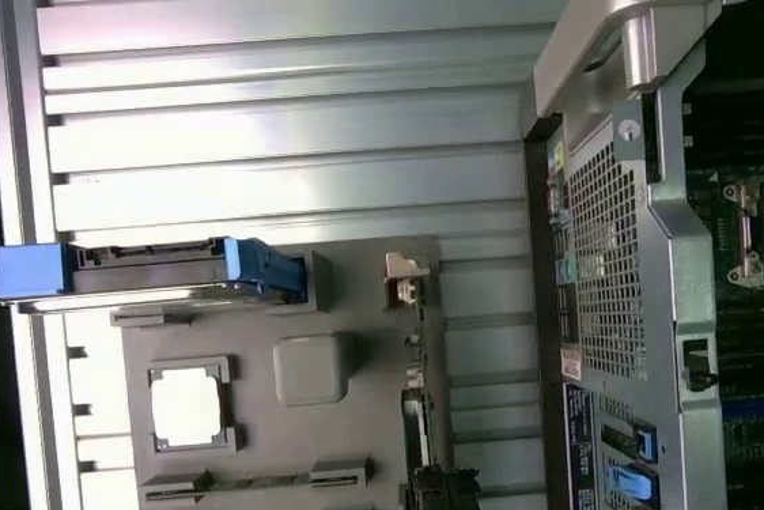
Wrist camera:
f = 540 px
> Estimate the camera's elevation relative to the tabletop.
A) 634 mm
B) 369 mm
B
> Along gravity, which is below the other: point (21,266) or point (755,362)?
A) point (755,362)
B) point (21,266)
A
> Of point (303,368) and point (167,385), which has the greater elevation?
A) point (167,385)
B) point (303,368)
B
